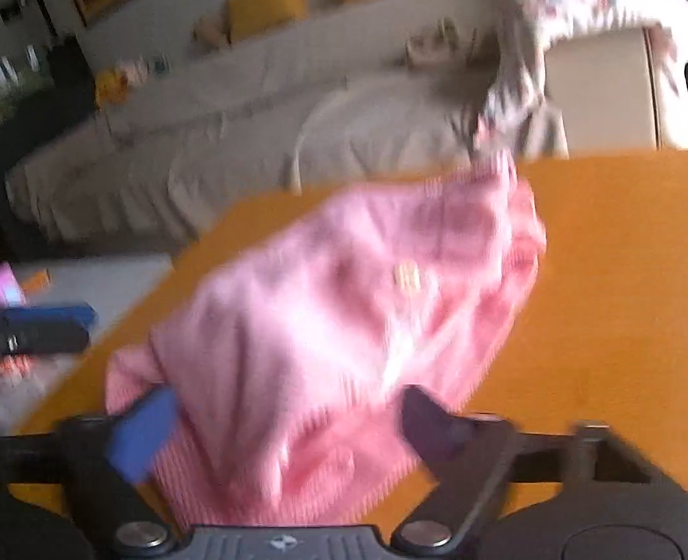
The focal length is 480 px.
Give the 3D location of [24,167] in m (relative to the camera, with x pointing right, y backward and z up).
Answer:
(-1.544, -1.936, 0.558)

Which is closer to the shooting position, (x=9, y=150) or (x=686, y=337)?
(x=686, y=337)

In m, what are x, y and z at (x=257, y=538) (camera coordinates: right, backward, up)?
(-0.010, -0.056, -0.034)

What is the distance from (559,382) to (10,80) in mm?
3174

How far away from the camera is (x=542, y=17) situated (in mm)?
718

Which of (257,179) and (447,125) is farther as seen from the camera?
(257,179)

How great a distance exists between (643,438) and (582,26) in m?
0.790

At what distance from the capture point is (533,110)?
2.814ft

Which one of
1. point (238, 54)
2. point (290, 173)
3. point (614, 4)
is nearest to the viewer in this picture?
point (614, 4)

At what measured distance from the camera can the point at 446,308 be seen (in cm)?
22.6

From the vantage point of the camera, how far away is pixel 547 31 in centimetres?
72.3

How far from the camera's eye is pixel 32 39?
7.534ft

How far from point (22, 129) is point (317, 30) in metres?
1.696

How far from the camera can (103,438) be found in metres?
0.082

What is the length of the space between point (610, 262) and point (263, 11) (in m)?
1.886

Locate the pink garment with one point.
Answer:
[344,319]

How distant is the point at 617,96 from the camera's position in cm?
77.2

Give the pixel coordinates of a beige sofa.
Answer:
(253, 99)

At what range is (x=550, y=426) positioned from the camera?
208 millimetres
